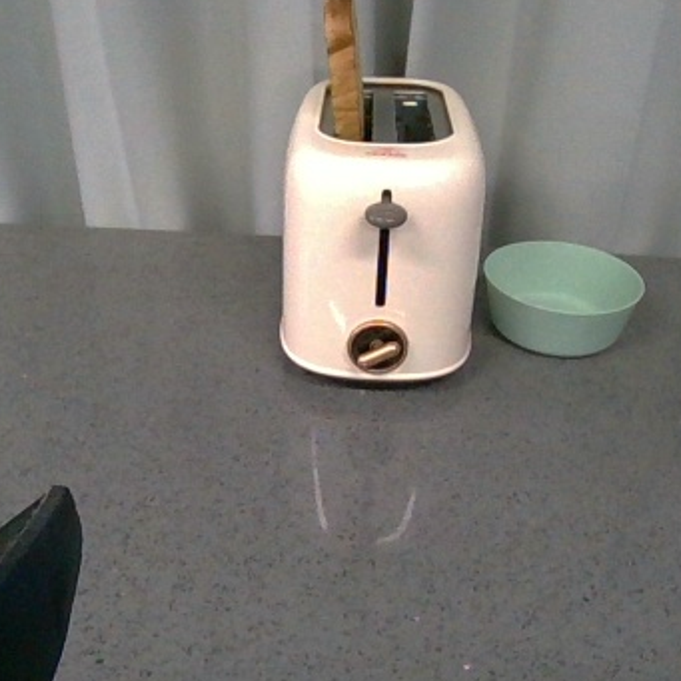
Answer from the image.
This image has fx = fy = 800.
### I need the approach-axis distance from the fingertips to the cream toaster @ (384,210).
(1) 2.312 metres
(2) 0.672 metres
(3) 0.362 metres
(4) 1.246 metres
3

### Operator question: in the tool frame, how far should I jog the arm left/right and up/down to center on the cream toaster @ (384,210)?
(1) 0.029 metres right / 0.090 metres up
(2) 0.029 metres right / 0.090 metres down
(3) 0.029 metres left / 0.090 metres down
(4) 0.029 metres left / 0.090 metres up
2

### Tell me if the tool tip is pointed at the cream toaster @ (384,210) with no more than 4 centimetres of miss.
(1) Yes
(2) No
2

